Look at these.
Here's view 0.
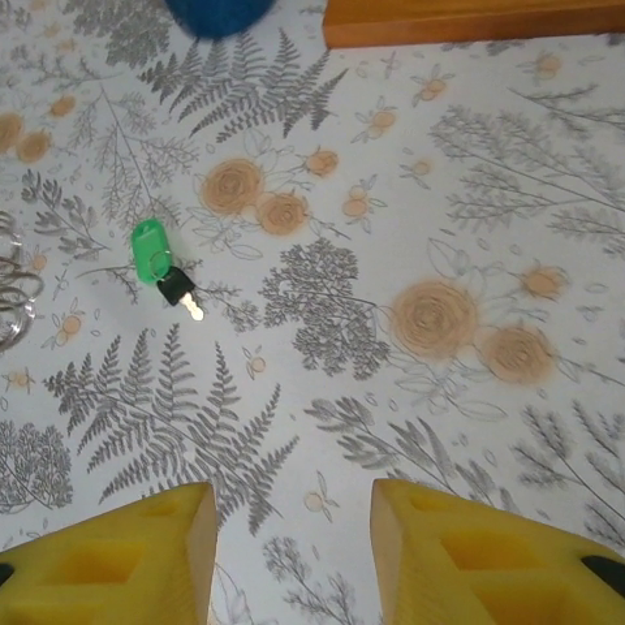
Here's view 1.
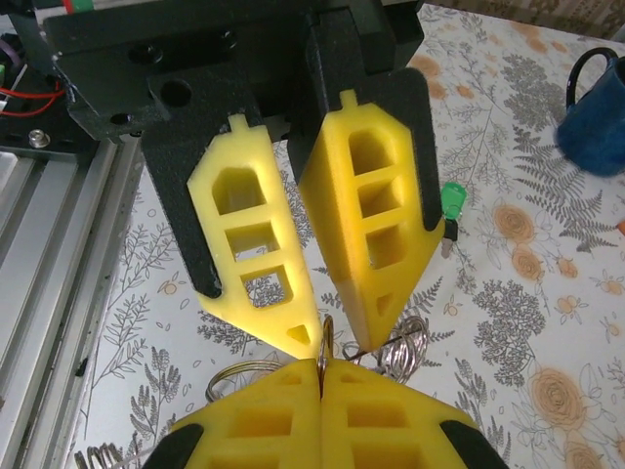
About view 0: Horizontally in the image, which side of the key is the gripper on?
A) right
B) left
A) right

